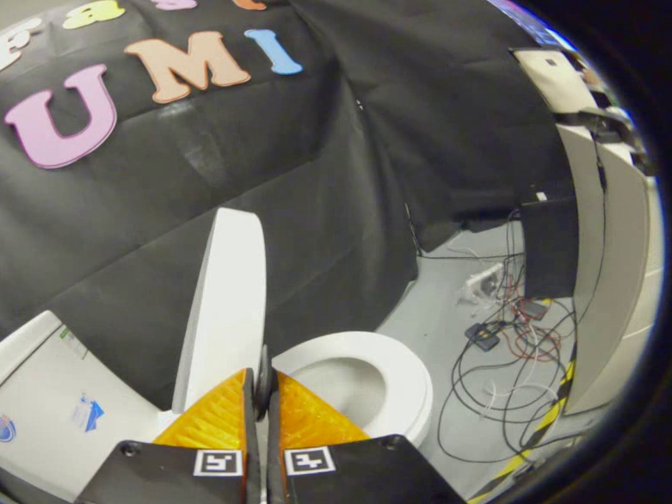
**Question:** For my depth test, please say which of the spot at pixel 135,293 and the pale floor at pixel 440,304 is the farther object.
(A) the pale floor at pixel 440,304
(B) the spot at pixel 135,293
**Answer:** A

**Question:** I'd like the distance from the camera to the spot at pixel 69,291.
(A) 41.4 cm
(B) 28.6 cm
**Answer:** A

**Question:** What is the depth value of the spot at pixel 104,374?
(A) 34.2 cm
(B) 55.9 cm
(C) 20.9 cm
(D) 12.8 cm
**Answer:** A

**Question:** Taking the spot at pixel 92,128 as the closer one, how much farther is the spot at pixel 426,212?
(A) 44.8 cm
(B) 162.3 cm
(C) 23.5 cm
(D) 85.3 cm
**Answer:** D

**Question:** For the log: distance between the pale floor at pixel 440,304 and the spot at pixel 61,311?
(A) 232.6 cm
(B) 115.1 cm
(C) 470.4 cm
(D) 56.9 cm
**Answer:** B

